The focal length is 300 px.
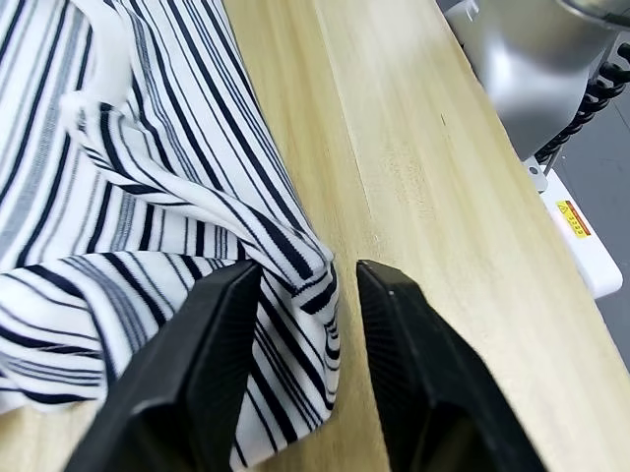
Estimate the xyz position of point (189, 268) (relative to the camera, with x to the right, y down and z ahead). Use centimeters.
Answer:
(-4.8, 0.6, 11.0)

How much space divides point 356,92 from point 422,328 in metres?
0.15

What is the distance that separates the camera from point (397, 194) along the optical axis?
0.15m

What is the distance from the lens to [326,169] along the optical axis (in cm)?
14.7

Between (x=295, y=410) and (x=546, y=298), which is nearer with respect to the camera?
(x=295, y=410)

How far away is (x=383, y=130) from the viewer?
16.4cm

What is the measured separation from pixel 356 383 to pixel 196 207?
0.09 metres

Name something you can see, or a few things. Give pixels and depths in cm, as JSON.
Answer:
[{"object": "striped cloth", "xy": [286, 260], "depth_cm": 10.9}]

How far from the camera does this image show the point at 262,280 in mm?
110

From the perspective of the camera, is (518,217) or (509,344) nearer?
(509,344)

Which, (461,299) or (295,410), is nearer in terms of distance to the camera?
(295,410)

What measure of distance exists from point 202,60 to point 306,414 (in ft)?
0.59

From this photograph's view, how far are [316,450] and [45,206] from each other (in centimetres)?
13.5

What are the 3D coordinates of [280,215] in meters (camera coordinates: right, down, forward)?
(-0.017, -0.016, 0.130)

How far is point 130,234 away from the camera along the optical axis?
11.5 cm

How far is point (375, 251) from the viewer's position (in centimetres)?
13.2

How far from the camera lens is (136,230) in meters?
0.12

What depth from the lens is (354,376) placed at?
4.27 inches
